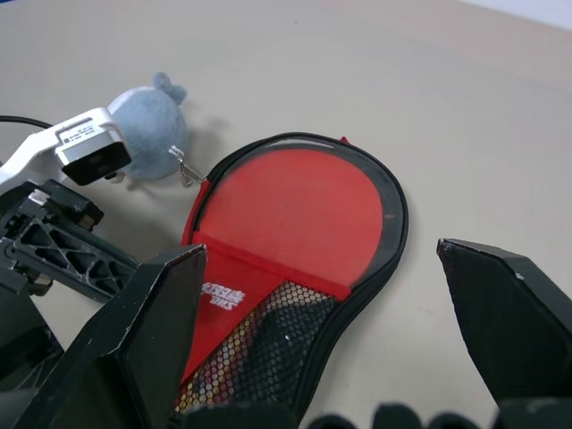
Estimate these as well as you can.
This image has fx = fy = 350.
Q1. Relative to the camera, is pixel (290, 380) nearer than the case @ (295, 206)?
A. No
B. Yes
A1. B

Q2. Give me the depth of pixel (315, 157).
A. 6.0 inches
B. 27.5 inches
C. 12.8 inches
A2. C

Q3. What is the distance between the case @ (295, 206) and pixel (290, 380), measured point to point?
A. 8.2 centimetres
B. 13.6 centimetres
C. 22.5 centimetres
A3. B

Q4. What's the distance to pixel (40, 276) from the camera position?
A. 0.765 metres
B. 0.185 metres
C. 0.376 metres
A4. B

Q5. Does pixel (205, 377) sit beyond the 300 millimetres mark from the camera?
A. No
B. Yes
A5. A

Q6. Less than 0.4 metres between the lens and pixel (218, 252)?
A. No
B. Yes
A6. B

